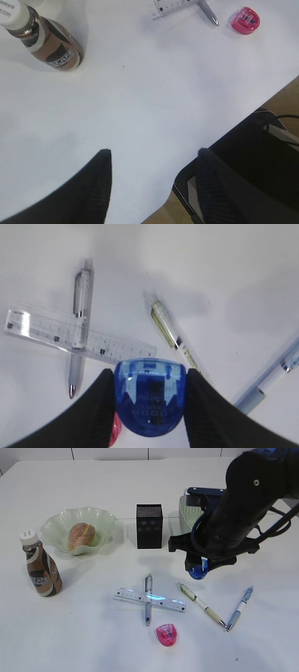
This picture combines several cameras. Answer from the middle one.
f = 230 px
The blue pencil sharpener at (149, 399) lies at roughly 108mm from the camera.
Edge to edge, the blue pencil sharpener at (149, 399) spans 32mm.
